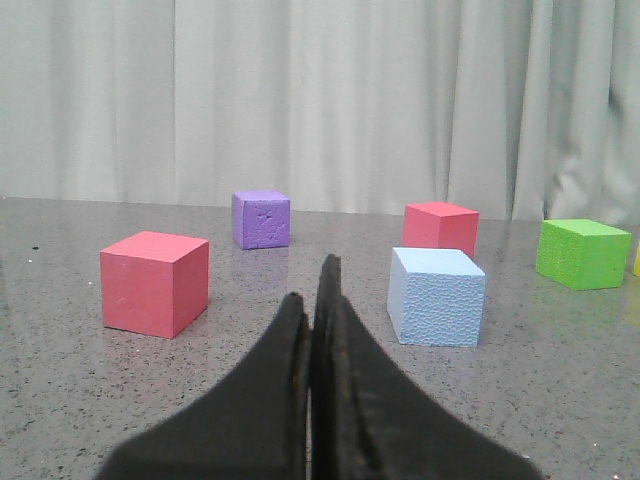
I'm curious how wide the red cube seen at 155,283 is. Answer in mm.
82 mm
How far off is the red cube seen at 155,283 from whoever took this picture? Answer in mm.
361 mm
